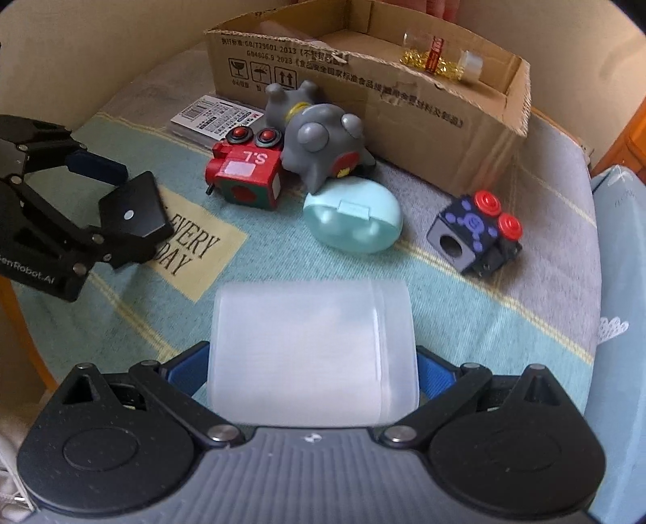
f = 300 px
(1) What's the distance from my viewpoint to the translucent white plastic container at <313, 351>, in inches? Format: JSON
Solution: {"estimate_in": 4.1}
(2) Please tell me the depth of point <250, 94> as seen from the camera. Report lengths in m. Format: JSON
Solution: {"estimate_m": 0.215}
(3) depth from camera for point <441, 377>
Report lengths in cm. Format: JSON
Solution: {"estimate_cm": 9.5}
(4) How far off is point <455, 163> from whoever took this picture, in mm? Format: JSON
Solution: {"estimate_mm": 167}
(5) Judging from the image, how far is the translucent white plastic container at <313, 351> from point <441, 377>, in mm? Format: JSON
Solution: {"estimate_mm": 47}
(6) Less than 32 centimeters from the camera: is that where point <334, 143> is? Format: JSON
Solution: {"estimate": true}
